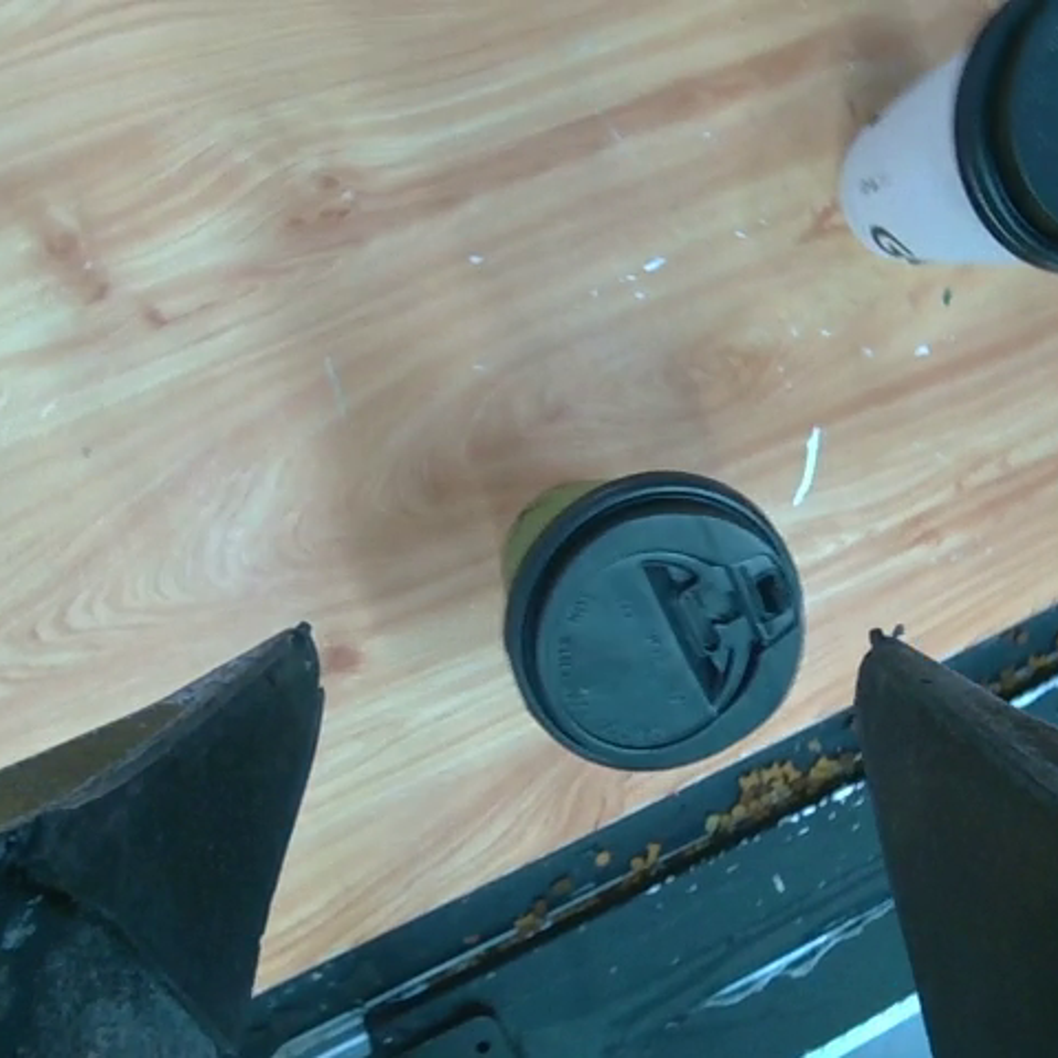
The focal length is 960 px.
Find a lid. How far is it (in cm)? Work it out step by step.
Location: (653, 596)
Edges: (519, 679), (791, 563)
Size in pixels = √((791 − 519)² + (679 − 563)²) = 296 px
Real size ≈ 8.4 cm
Distance from the camera = focal length × real size / size in pixels = 960 × 8.4 / 296 = 27.2 cm
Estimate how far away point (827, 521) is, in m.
0.414
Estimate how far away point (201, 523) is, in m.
0.351
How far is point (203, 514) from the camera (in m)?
0.351
